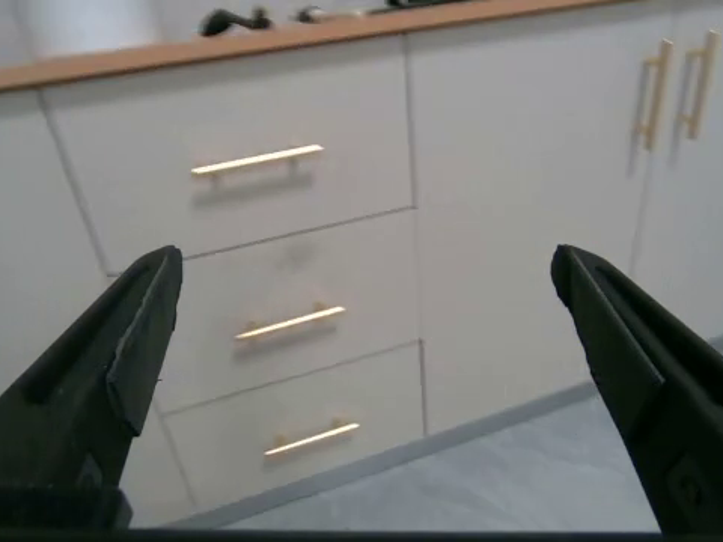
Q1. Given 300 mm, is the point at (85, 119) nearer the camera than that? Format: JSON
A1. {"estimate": false}

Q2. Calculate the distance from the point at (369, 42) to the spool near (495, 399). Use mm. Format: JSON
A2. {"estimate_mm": null}

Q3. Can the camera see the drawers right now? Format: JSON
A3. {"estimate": true}

